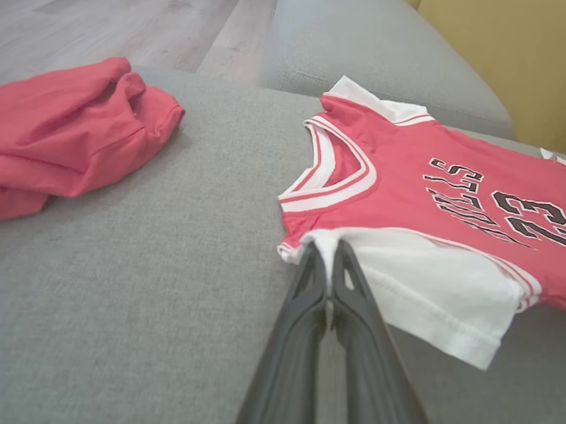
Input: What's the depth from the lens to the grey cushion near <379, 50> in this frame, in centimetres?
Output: Approximately 66.8 cm.
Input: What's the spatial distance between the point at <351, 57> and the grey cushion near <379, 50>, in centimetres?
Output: Just about 9.5 cm.
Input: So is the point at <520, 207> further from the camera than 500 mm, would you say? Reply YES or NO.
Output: NO
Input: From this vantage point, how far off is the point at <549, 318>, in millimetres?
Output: Looks like 220 mm.
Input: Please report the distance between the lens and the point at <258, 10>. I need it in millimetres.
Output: It's about 1981 mm away.
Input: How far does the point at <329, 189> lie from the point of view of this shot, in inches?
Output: I'd say 10.6 in.
